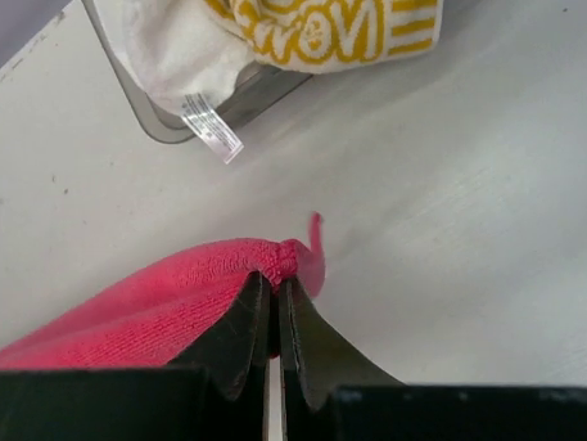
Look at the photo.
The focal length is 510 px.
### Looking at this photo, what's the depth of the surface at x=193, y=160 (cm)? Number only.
51.5

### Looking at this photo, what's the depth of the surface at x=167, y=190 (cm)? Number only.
52.4

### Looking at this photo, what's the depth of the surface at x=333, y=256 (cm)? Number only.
45.2

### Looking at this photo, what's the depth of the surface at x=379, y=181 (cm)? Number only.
44.2

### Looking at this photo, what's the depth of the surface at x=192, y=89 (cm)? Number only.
40.8

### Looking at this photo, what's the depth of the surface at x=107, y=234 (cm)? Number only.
54.9

